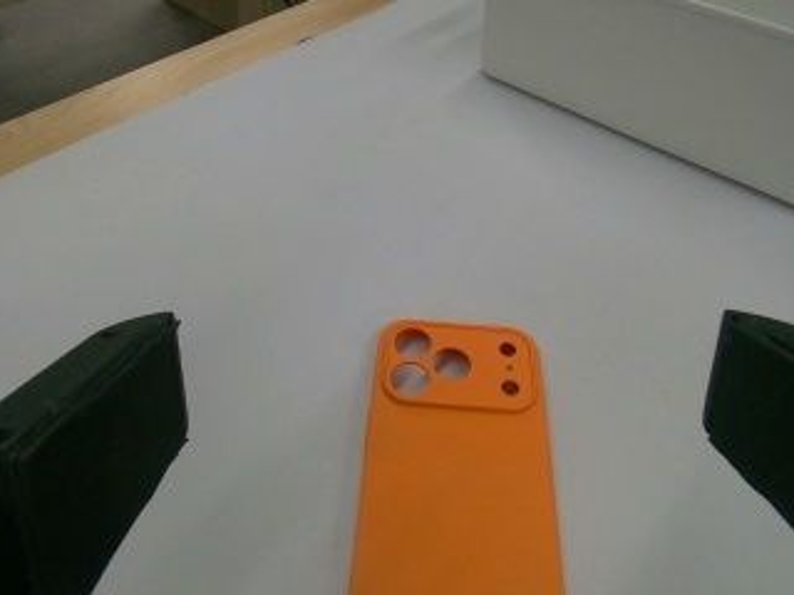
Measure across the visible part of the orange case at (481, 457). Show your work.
Actual span ≈ 7.3 cm
Edge pixels: (365, 457), (549, 457)
Apparent span = 549 - 365 = 184 px
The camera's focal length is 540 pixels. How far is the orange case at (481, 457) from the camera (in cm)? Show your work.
Depth = focal length × actual span / apparent span = 540 × 7.3 / 184 = 21.4 cm
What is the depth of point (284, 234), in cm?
30.4
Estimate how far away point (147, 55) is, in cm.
160.6
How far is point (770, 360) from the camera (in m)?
0.073
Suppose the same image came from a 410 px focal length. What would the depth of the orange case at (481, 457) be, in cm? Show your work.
Depth = focal length × actual span / apparent span = 410 × 7.3 / 184 = 16.3 cm
